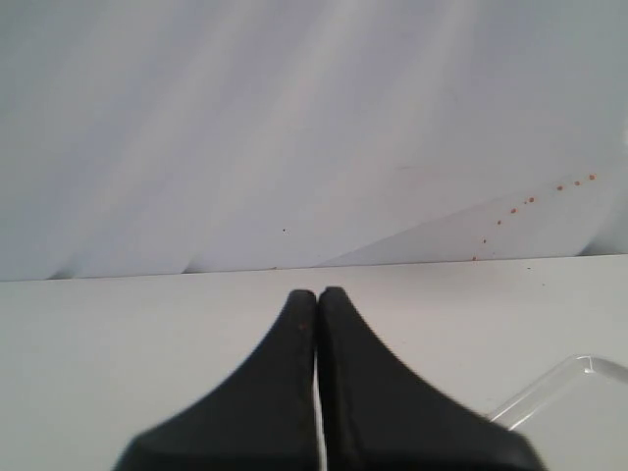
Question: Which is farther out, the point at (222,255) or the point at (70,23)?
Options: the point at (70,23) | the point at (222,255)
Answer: the point at (222,255)

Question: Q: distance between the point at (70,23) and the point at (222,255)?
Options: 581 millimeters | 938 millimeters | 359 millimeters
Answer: 359 millimeters

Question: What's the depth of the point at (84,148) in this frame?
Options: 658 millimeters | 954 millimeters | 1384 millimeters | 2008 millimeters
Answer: 658 millimeters

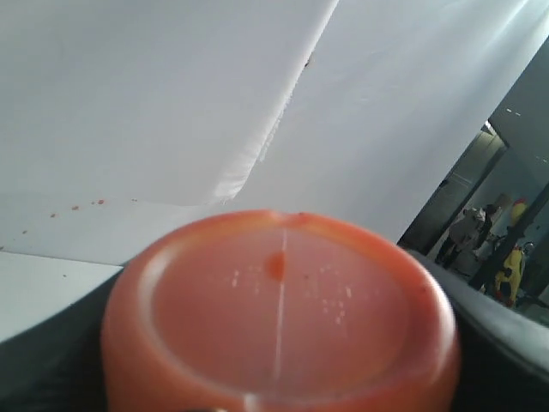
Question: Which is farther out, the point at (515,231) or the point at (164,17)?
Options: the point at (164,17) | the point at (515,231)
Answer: the point at (515,231)

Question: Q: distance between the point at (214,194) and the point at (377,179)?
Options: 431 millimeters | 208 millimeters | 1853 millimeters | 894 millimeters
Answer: 431 millimeters

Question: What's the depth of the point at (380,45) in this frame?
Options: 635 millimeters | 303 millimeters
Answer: 635 millimeters

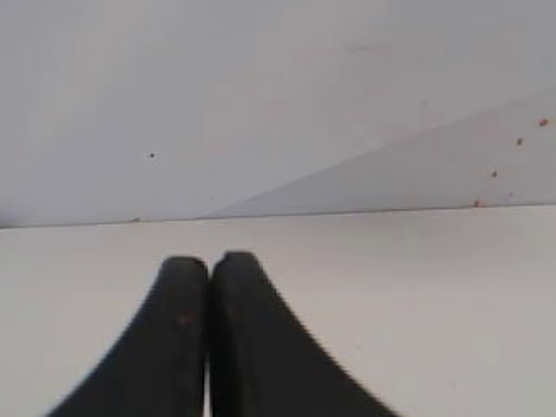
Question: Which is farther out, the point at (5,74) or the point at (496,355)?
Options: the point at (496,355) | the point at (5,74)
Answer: the point at (5,74)

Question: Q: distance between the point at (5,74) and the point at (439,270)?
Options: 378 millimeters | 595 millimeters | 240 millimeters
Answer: 378 millimeters

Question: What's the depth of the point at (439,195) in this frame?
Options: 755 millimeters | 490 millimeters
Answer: 755 millimeters

